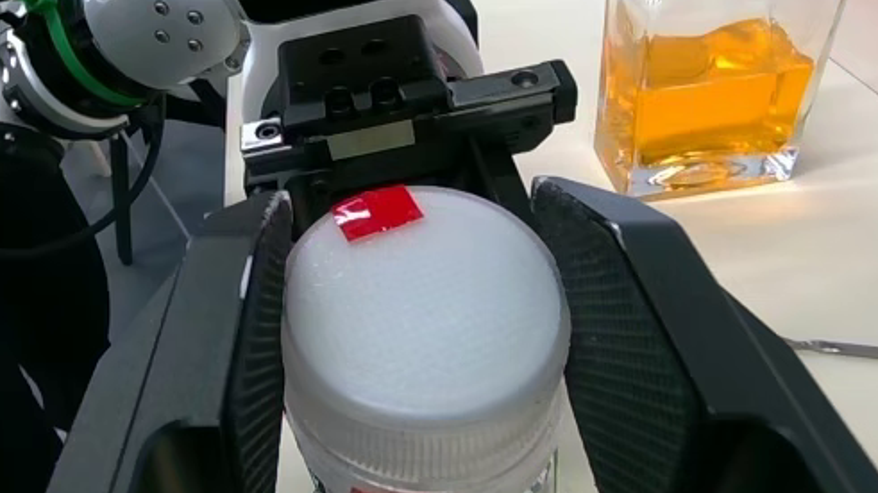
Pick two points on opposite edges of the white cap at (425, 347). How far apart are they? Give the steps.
True span ≈ 4.1 cm
Endpoints: (425, 188), (425, 492)
Span in pixels = 492 - 188 = 304 px
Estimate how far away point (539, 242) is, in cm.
9.0
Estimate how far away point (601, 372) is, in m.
0.079
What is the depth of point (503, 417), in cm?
7.7
